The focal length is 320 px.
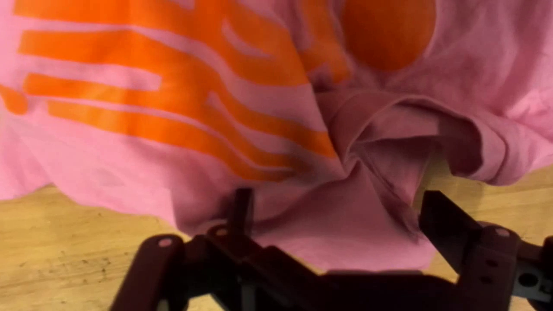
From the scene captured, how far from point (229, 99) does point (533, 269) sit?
130mm

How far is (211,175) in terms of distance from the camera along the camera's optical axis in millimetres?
148

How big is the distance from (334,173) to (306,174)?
0.041ft

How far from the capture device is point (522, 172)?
0.508ft

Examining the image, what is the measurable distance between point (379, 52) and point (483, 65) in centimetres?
4.8

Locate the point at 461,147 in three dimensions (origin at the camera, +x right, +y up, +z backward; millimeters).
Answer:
(86, 5, -149)

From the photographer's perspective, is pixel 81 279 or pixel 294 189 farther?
pixel 81 279

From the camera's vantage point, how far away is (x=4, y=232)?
0.572 ft

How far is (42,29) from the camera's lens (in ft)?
0.407

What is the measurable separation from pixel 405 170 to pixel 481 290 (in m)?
0.086

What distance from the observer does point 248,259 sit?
92 millimetres

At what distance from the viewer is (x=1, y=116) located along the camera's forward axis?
141mm

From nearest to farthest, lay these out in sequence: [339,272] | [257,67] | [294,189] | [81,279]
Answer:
[339,272] < [257,67] < [294,189] < [81,279]

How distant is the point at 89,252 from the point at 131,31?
131 mm

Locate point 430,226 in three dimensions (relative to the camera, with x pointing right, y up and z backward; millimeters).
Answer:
(72, -33, -151)

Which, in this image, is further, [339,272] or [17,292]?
[17,292]

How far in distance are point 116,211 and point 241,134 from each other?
0.081 meters

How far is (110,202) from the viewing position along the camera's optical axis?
0.160m

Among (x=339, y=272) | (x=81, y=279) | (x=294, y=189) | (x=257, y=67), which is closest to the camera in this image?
(x=339, y=272)

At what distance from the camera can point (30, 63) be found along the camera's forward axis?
5.10 inches

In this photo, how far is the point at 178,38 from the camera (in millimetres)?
125

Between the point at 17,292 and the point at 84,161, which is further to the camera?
the point at 17,292

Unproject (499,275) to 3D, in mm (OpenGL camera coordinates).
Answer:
(60, -32, -86)
